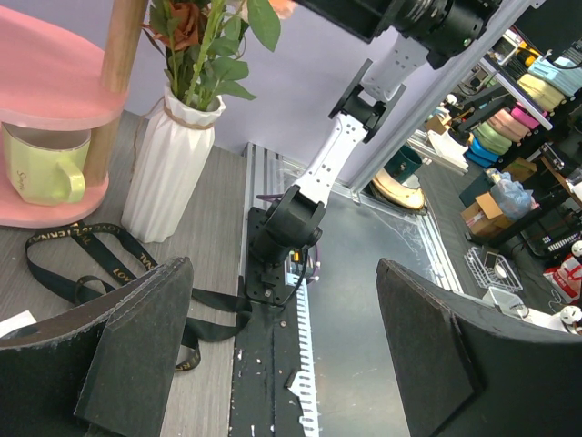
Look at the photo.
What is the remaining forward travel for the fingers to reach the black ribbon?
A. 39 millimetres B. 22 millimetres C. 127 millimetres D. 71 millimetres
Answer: C
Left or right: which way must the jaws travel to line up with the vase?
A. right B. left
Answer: B
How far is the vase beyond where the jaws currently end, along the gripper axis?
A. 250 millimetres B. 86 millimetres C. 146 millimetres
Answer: A
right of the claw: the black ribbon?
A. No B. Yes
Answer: A
